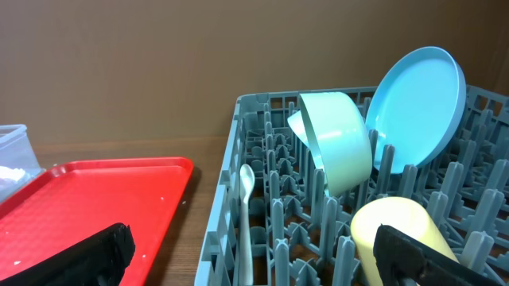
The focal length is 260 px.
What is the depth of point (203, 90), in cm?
59.6
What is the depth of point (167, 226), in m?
0.351
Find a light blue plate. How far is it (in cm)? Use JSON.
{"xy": [417, 103], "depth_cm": 37.6}
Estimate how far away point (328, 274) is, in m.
0.275
